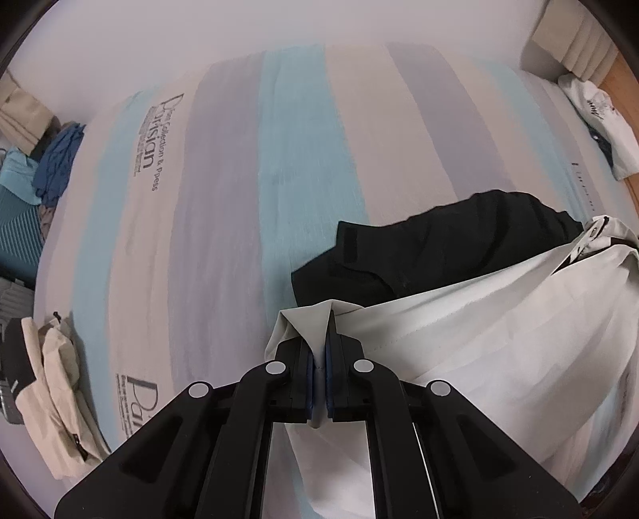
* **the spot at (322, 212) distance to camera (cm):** 32
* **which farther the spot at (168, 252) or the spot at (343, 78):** spot at (343, 78)
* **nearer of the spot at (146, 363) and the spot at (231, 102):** spot at (146, 363)
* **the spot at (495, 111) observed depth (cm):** 35
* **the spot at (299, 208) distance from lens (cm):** 32
